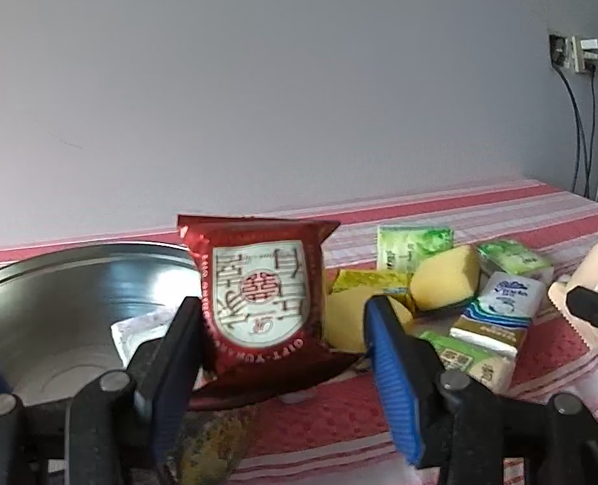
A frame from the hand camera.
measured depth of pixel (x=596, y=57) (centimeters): 61.3
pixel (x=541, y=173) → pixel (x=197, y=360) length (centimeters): 80.1
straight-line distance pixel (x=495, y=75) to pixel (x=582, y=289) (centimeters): 54.7
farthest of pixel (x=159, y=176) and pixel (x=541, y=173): pixel (x=541, y=173)
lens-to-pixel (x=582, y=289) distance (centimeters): 18.4
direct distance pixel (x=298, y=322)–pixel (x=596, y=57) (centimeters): 92.6
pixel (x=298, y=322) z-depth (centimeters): 10.1
